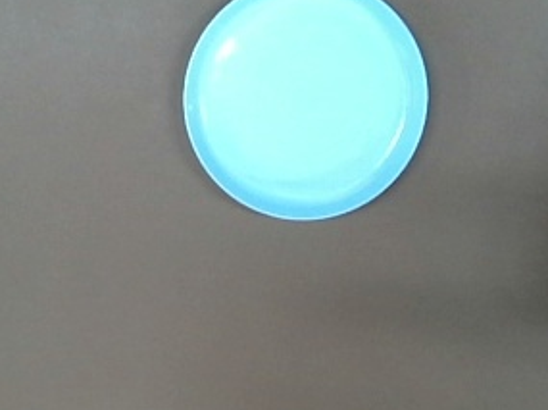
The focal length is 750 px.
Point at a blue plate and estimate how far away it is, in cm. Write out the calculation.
Location: (306, 83)
Edges: (185, 97), (427, 97)
Size in pixels = 427 - 185 = 242 px
Actual size: about 18.5 cm
Distance from the camera = focal length * actual size / size in pixels = 750 * 18.5 / 242 = 57.3 cm
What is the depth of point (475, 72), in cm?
57.5
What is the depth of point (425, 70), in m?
0.577
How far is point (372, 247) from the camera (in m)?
0.604
